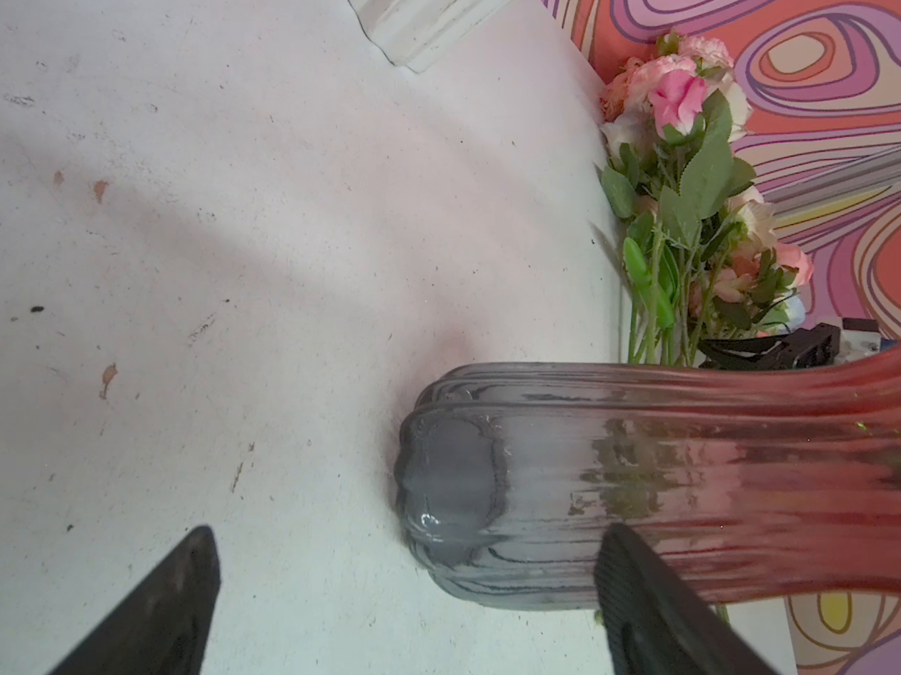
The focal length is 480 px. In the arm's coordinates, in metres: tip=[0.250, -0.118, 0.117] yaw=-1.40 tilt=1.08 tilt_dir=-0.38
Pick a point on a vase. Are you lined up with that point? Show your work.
Vase: at (897, 472)
Where the gripper would land, going straight down: (186, 531)
Gap right in the picture ≈ 0.102 m
Gap up in the picture ≈ 0.015 m
Picture right, in the arm's axes = (cos(yaw), sin(yaw)) = (cos(-1.40), sin(-1.40)) = (0.170, -0.985)
Picture up, in the arm's axes = (-sin(yaw), cos(yaw)) = (0.985, 0.170)
Move = gap right × picture right + gap up × picture up = 0.102 × (0.170, -0.985) + 0.015 × (0.985, 0.170) = (0.032, -0.098) m
Goal = tip + move = (0.250, -0.118) + (0.032, -0.098) = (0.282, -0.216) m
Distance to move = √(0.032² + (-0.098)²) = 0.103 m
Lined up (within 0.02 m)? 0.103 ≥ 0.02, so no
